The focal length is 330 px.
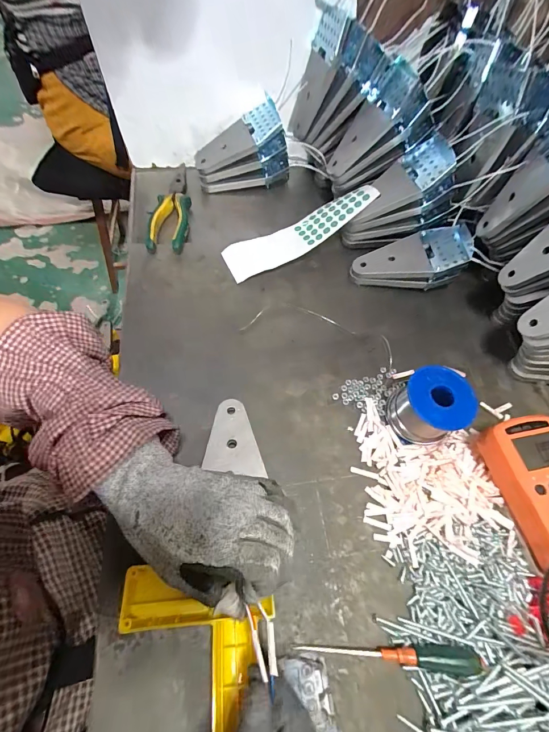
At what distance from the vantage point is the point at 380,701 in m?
0.26

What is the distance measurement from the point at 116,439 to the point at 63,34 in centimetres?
99.0

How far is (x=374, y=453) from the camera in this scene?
0.34 m

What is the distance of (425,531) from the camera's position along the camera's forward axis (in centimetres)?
30.7

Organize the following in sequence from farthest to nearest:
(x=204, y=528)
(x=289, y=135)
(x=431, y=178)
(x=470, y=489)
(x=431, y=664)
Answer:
(x=289, y=135), (x=431, y=178), (x=470, y=489), (x=431, y=664), (x=204, y=528)

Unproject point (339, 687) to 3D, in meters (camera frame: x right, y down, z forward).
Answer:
(0.051, 0.253, 0.260)

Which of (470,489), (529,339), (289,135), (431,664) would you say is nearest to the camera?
(431,664)

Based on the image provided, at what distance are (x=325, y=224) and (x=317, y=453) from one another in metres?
0.31

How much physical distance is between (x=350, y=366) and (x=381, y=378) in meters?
0.04

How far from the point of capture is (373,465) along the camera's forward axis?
1.110 feet

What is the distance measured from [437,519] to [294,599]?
0.15 meters

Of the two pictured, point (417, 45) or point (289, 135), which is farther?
point (289, 135)

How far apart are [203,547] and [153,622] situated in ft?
0.34

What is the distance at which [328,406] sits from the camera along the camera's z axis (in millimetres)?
371

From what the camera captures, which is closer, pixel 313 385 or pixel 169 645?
pixel 169 645

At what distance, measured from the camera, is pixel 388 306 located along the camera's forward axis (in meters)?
0.43

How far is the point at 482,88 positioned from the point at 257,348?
393 mm

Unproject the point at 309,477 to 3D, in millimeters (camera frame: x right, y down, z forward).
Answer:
(35, 113, 335)

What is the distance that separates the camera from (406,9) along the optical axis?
1.317ft

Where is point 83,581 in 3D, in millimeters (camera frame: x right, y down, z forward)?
(-222, 250, 383)

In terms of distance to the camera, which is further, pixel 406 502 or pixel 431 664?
pixel 406 502

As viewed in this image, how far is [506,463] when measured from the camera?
0.959 feet

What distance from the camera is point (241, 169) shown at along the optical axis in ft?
1.63
